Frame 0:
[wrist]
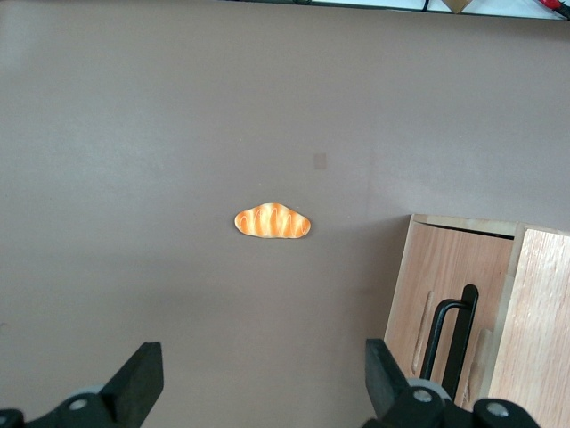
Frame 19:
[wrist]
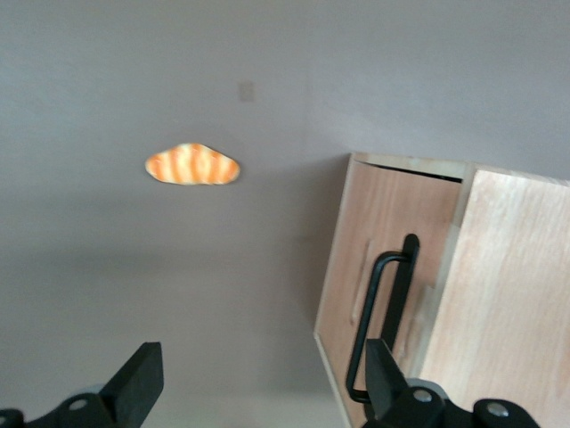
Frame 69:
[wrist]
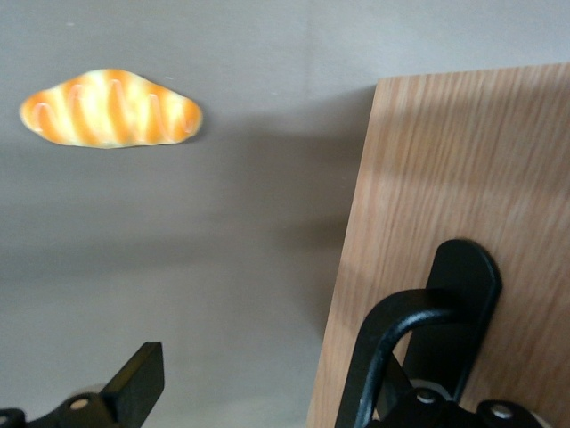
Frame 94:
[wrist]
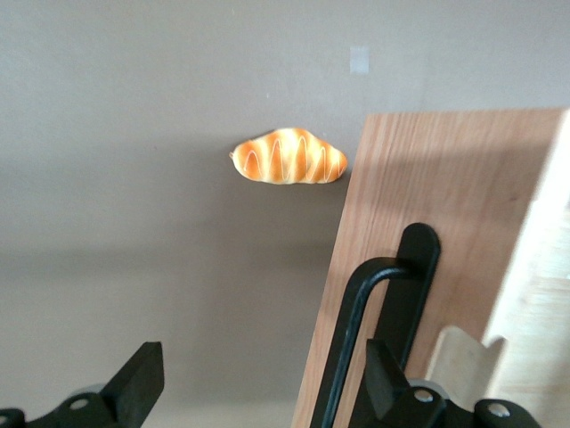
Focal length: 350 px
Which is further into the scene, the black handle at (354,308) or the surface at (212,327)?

surface at (212,327)

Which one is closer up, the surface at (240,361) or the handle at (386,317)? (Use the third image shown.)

handle at (386,317)

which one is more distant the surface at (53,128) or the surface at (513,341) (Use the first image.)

surface at (53,128)

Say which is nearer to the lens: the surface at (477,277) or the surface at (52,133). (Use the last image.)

surface at (477,277)

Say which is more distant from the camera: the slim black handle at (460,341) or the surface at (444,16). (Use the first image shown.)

surface at (444,16)

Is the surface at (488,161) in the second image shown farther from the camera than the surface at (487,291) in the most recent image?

yes

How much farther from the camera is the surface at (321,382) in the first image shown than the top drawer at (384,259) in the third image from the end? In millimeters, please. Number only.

322

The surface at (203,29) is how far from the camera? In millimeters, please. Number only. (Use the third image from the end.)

511

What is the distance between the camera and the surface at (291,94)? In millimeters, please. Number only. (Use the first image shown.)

638

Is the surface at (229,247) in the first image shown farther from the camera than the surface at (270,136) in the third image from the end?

yes

